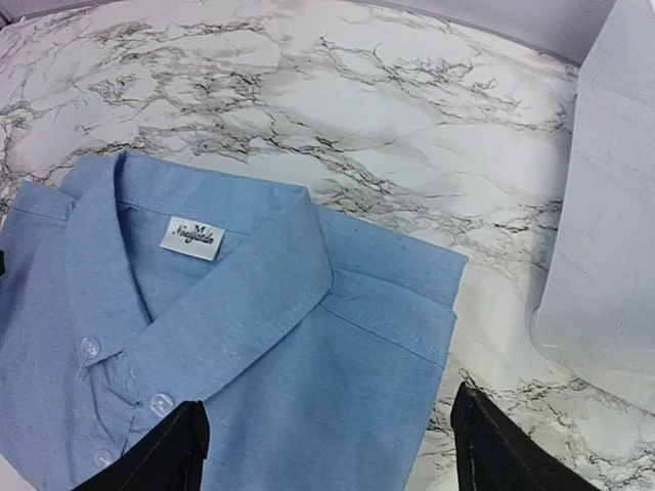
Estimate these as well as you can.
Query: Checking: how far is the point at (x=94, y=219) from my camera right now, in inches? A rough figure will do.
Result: 7 in.
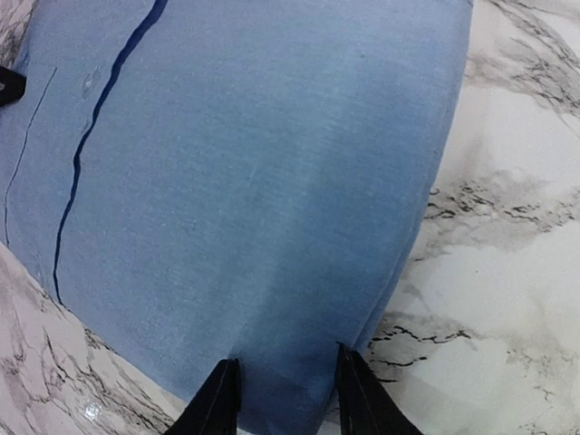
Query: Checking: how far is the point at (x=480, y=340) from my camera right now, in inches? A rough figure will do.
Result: 3 in.
